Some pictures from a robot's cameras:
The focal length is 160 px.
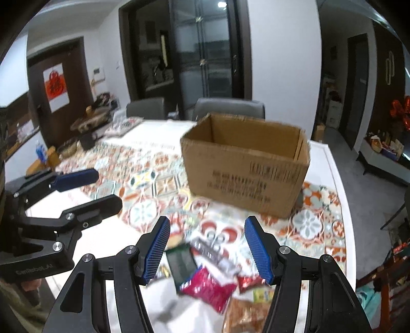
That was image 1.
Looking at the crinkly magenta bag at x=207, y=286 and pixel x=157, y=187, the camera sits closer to the crinkly magenta bag at x=207, y=286.
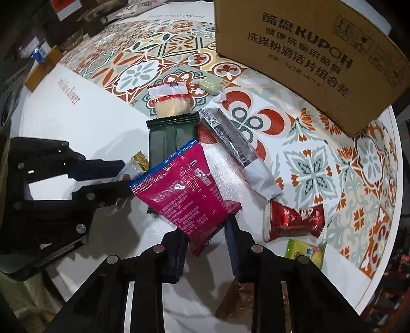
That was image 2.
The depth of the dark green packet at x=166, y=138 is 0.140 m.
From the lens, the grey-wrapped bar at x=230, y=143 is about 0.128 m away.
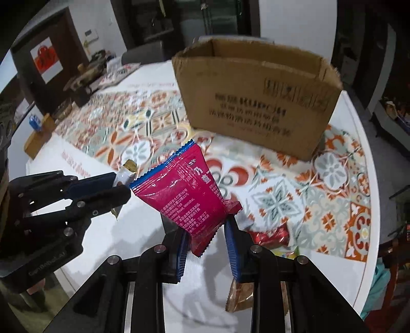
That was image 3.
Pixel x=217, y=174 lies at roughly 0.246 m from the camera.
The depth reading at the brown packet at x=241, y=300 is 0.126 m.
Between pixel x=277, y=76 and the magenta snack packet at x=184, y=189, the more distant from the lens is pixel x=277, y=76.
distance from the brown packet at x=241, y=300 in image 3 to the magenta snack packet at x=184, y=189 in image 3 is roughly 0.135 m
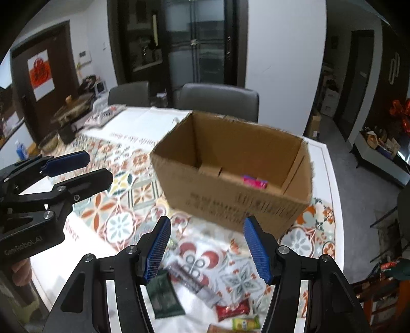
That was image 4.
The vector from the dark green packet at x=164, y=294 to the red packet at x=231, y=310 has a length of 0.112 m.
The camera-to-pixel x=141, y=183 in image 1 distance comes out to 0.432 m.
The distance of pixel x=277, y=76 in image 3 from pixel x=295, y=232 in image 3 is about 0.198 m.
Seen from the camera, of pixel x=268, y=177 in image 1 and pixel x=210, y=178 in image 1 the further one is pixel x=210, y=178 in image 1.
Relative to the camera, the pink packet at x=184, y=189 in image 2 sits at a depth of 0.096 m.
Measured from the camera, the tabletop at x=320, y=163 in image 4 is 0.419 m away.
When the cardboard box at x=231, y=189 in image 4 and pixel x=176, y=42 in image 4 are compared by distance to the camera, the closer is the cardboard box at x=231, y=189 in image 4.
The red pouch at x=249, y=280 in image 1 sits 0.202 m from the camera.
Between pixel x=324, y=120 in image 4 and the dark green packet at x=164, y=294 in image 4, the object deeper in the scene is pixel x=324, y=120 in image 4.
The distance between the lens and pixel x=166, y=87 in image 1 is 2.315 m.
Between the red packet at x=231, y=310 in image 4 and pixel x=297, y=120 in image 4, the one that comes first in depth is the red packet at x=231, y=310 in image 4.
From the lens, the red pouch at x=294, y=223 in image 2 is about 0.108 m away.
